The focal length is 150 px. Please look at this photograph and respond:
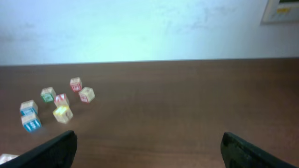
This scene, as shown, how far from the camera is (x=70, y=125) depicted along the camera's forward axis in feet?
1.266

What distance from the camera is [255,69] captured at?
0.531 metres

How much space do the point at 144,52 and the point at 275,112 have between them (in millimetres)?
465

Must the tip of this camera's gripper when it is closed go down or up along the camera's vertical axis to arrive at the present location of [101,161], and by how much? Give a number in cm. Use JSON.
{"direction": "down", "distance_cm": 12.2}

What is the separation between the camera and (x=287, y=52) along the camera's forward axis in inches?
22.55

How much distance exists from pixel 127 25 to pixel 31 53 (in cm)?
47.2

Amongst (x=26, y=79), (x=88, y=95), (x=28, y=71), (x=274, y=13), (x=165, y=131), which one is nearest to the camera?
(x=165, y=131)

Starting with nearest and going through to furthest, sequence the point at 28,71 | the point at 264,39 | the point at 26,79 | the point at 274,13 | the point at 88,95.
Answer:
1. the point at 88,95
2. the point at 274,13
3. the point at 264,39
4. the point at 26,79
5. the point at 28,71

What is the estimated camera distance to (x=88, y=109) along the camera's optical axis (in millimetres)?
430

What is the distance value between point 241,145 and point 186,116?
12.35 inches

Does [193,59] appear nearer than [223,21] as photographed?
No

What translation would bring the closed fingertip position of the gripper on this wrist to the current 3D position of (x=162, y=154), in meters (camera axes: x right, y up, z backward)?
(0.029, -0.108, -0.210)

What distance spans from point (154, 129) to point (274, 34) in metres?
0.553

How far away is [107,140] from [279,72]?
579 millimetres

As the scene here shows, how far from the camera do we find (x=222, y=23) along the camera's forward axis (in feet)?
1.758

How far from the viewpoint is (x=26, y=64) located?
71.6cm

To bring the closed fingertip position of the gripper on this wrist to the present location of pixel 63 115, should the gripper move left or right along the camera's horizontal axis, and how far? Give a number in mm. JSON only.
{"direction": "left", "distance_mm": 217}

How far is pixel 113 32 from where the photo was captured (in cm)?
59.4

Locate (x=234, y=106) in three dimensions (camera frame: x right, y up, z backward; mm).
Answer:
(228, -60, -396)

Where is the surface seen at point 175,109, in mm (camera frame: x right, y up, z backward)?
(73, -71, -404)

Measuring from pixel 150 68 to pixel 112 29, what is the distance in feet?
0.698

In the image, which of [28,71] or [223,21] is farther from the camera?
[28,71]

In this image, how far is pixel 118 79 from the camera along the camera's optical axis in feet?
1.800

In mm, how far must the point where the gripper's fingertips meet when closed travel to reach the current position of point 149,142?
253

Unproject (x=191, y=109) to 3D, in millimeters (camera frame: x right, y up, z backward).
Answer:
(114, -70, -399)

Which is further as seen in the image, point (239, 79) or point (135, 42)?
point (135, 42)

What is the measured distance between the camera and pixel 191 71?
555 mm
